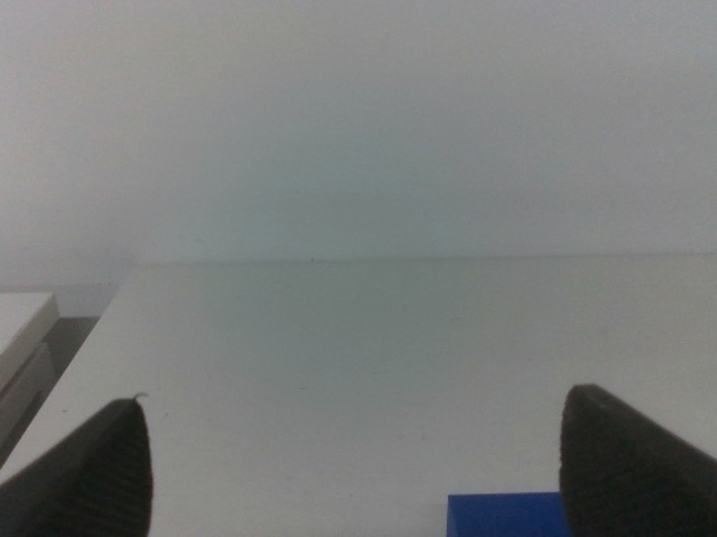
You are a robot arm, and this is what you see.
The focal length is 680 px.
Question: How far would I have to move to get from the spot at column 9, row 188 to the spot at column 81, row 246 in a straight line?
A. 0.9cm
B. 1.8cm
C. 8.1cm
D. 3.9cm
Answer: C

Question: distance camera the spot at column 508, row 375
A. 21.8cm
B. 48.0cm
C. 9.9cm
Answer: B

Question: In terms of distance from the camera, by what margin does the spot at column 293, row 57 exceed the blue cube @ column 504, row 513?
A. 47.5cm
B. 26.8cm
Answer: B

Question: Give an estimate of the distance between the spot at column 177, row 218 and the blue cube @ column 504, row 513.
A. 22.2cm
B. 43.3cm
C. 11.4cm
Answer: B

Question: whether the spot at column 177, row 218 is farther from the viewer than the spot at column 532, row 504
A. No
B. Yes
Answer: B

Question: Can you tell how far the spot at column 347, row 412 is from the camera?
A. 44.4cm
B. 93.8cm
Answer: A

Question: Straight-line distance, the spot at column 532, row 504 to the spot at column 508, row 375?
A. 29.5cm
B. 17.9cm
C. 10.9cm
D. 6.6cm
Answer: B

